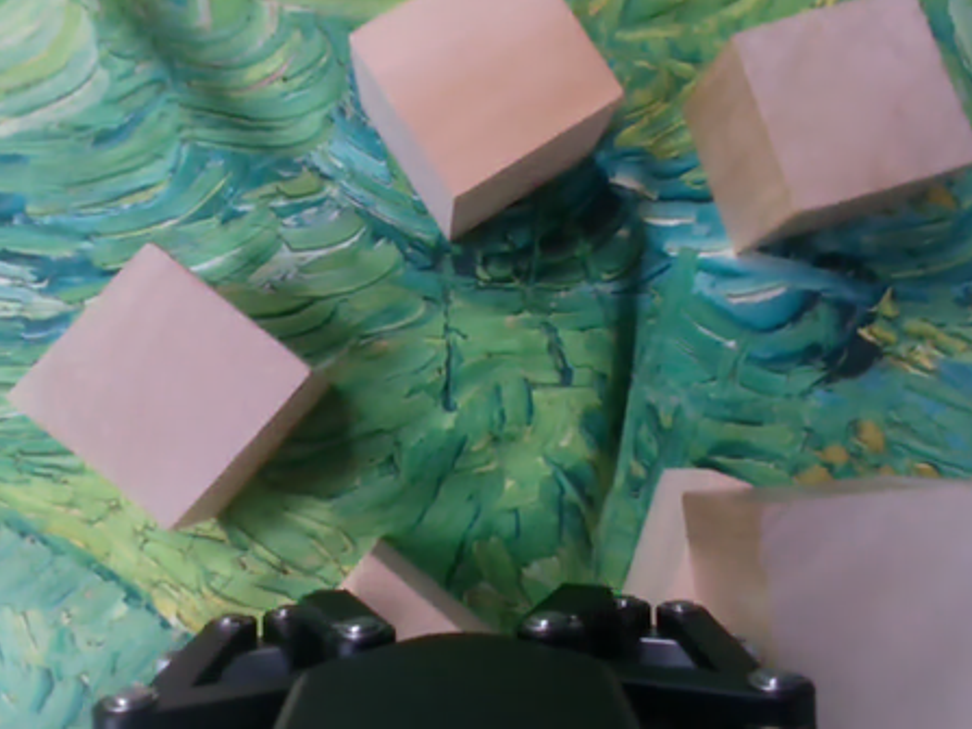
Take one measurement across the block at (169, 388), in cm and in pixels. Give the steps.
Actual size ≈ 5.6 cm
Endpoints: (101, 473), (234, 309)
Size in pixels = sqrt((234 - 101)^2 + (473 - 309)^2) = 211 px
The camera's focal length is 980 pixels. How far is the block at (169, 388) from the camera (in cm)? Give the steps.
Distance from the camera = focal length * actual size / size in pixels = 980 * 5.6 / 211 = 26.0 cm
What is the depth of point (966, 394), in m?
0.34
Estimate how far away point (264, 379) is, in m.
0.27
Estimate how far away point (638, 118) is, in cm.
34.5
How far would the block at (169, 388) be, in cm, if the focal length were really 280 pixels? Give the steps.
Distance from the camera = focal length * actual size / size in pixels = 280 * 5.6 / 211 = 7.4 cm
